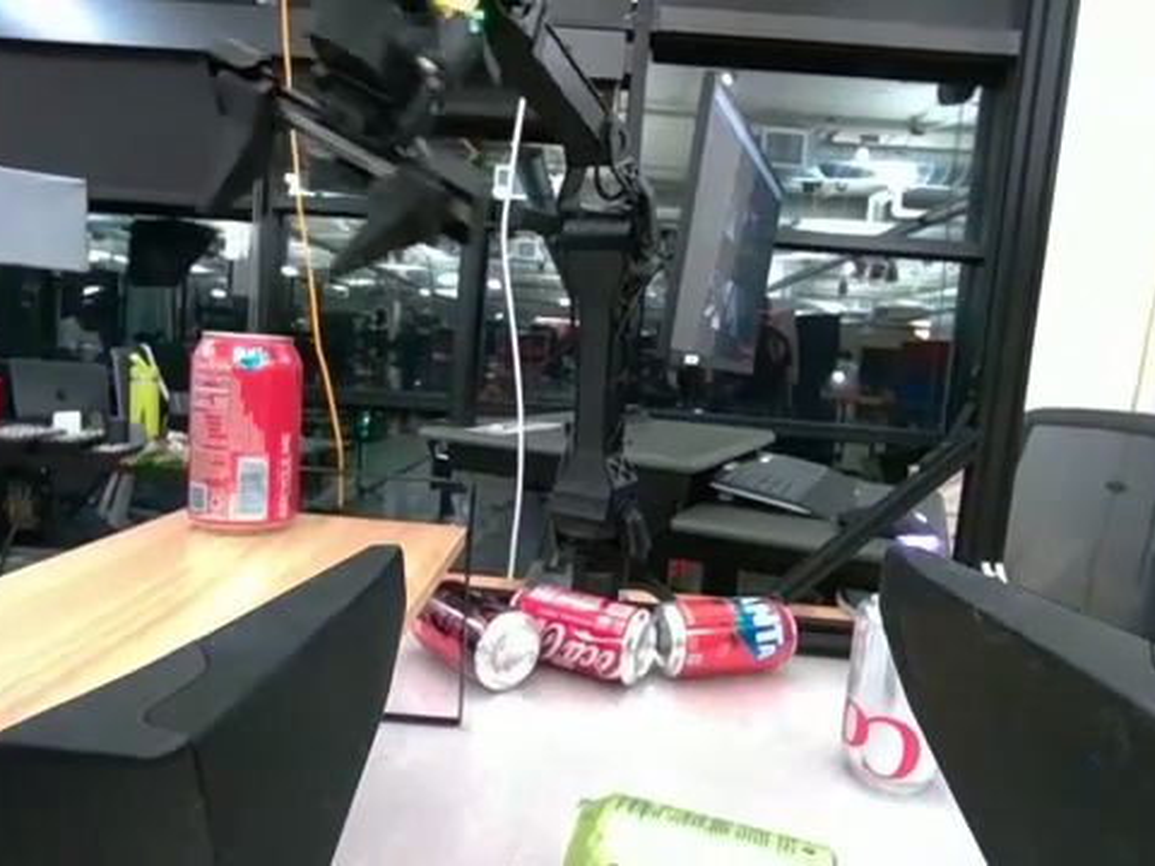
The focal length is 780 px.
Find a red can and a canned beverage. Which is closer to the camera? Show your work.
Red can: pixel (249, 369), depth ≈ 47.9 cm
Canned beverage: pixel (595, 629), depth ≈ 64.7 cm
Compare the depths: 47.9 < 64.7
Closer: red can
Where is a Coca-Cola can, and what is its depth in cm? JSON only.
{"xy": [889, 758], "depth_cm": 51.3}
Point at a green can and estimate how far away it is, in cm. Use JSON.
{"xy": [634, 831], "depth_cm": 35.0}
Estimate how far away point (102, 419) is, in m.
2.36
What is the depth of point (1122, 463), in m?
1.24
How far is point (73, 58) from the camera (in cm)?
321.1
